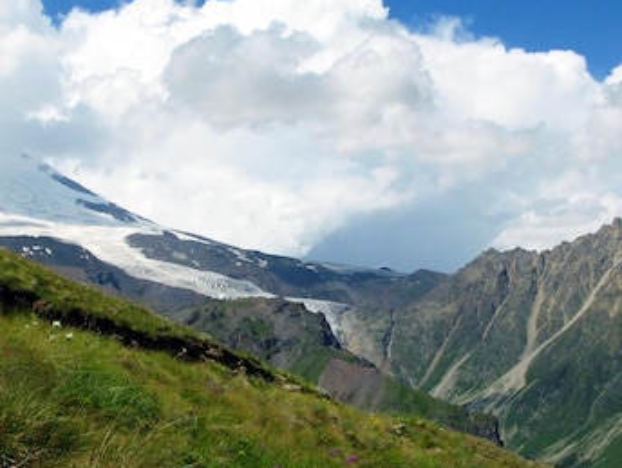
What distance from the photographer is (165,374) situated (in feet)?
60.0

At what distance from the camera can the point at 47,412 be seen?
9206 mm

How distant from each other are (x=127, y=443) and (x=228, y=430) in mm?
4349

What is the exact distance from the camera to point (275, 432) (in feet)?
53.4

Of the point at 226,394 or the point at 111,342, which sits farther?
the point at 111,342

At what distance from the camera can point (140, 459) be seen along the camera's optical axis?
923 centimetres

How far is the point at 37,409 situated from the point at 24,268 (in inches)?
887

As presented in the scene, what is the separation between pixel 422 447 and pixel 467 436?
7.16 metres

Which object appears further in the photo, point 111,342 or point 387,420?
point 387,420

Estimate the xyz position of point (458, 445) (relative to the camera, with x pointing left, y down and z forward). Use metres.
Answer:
(-5.31, 7.65, 27.26)

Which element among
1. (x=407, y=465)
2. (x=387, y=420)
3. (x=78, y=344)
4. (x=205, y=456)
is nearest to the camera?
(x=205, y=456)

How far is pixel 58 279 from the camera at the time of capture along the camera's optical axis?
31982 millimetres

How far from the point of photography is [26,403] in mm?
9183

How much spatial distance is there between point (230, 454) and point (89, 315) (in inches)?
676

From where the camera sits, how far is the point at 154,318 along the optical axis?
32.0 meters

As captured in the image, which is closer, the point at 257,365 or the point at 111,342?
the point at 111,342

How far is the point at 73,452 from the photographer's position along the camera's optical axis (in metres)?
8.83

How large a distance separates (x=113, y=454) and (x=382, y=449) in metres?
13.3

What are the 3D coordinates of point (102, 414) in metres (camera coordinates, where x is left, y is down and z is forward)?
(3.01, 2.61, 10.83)

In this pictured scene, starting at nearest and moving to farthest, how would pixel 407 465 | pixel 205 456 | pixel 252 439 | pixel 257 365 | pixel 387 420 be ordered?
pixel 205 456
pixel 252 439
pixel 407 465
pixel 387 420
pixel 257 365

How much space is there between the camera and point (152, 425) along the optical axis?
11.9m

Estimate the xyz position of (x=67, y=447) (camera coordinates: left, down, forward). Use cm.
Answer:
(291, 256, 901)

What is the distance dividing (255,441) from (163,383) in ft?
12.3
